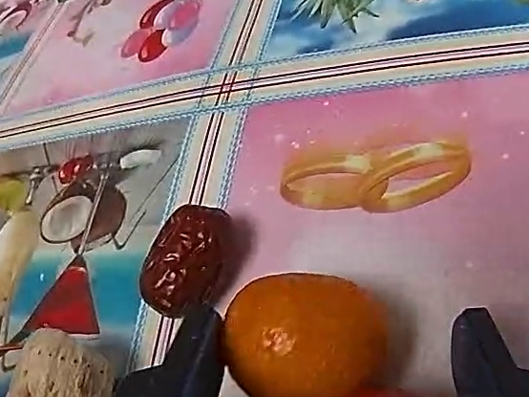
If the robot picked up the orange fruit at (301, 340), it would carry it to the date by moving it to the left in the frame.
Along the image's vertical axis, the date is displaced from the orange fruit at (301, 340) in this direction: up.
